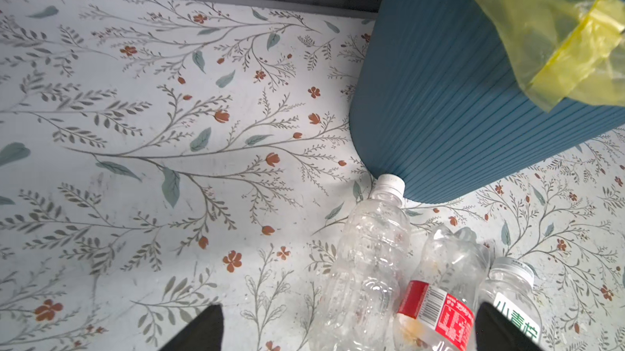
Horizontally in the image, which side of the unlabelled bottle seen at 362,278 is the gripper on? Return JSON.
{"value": "left"}

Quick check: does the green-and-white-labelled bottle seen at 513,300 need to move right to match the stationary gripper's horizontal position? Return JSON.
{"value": false}

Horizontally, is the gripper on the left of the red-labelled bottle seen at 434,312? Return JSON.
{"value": true}

